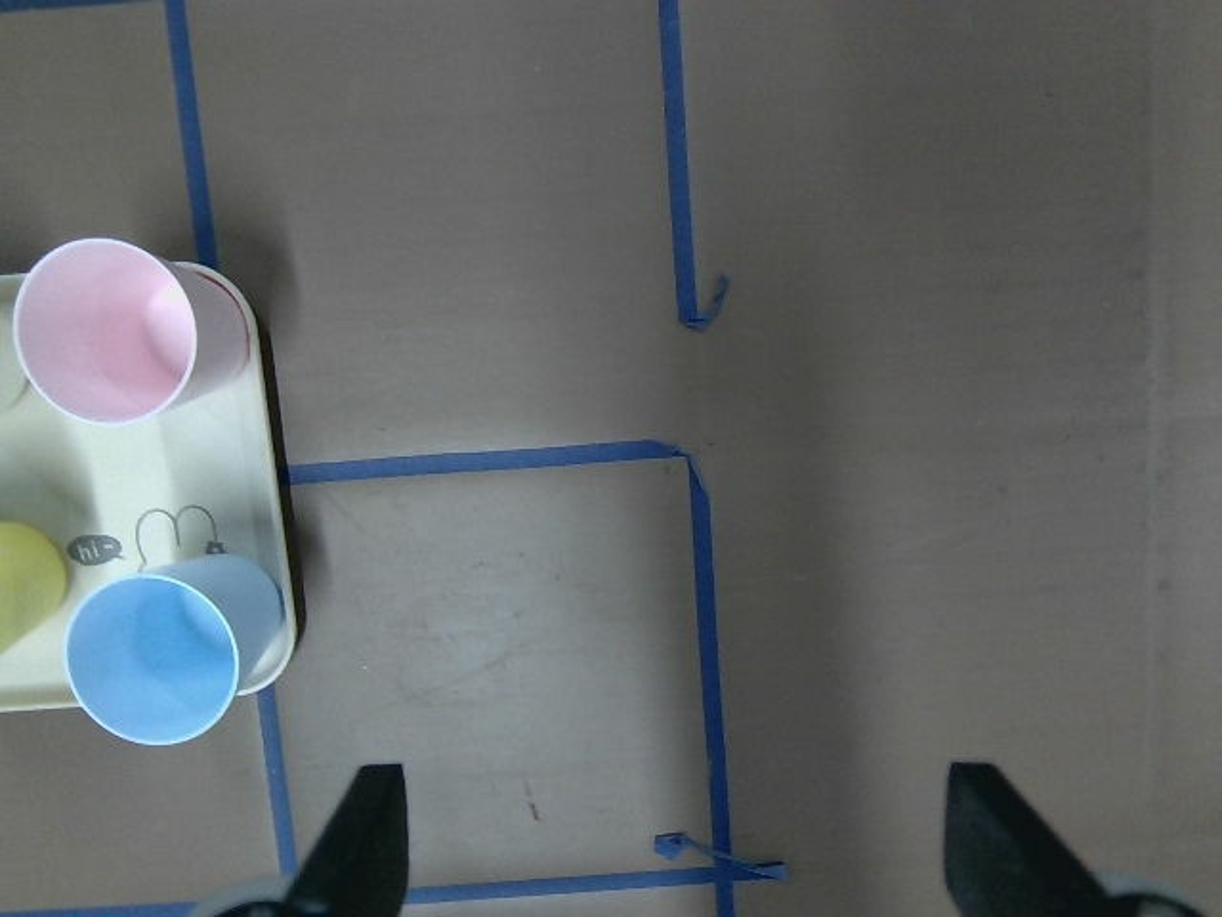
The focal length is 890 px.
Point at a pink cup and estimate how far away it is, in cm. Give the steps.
Position in the image: (125, 335)
Edge pixels: (89, 240), (163, 410)
Apparent span = √((163 − 89)² + (410 − 240)²) = 185 px
Physical span ≈ 8.5 cm
Distance = focal length × physical span ÷ apparent span = 890 × 8.5 ÷ 185 = 40.9 cm
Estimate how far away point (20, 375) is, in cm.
44.3
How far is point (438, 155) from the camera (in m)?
0.440
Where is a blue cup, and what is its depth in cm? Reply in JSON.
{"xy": [163, 644], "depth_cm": 44.6}
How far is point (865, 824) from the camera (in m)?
0.492
